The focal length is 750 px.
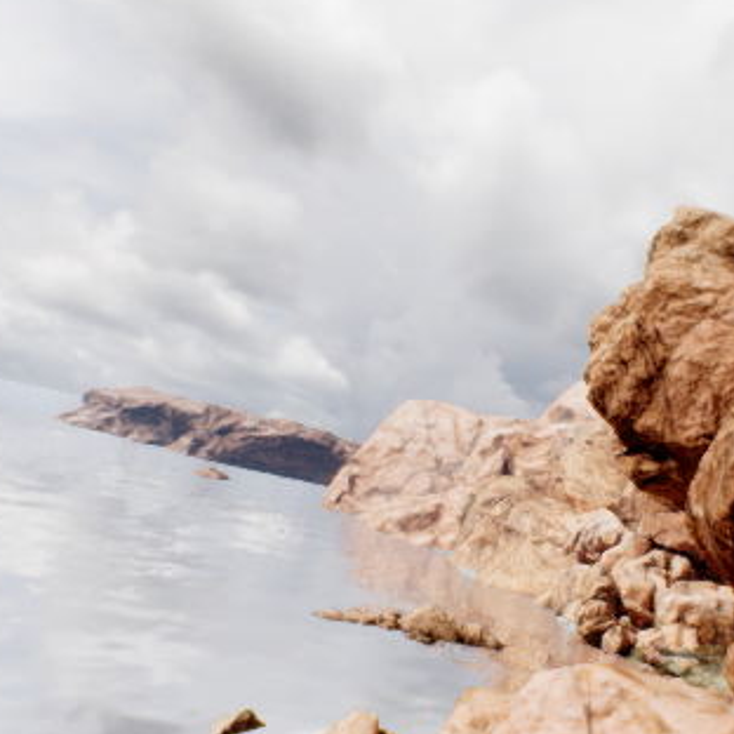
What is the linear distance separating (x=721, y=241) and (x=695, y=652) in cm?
4166

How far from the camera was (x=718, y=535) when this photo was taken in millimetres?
18428

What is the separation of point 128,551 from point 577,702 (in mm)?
63869

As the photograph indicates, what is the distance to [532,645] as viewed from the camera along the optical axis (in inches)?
2741

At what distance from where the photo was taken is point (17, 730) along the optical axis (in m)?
35.3

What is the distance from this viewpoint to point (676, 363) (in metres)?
48.2

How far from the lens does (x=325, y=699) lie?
45424 millimetres

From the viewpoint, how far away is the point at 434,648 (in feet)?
204

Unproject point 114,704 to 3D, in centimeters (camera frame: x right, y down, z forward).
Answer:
(-1275, 1772, 3982)

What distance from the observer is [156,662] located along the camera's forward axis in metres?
47.2

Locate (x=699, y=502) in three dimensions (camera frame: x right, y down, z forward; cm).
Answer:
(973, 397, 2031)

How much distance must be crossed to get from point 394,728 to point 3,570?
35455 mm

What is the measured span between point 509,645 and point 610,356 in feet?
102

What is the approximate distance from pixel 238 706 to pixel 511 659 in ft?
97.0

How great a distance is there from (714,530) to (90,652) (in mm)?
40306

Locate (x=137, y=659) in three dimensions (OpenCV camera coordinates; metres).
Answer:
(-13.61, 18.20, 47.10)

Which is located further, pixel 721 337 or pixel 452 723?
pixel 721 337

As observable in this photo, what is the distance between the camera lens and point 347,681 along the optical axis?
163ft

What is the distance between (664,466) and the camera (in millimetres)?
49949
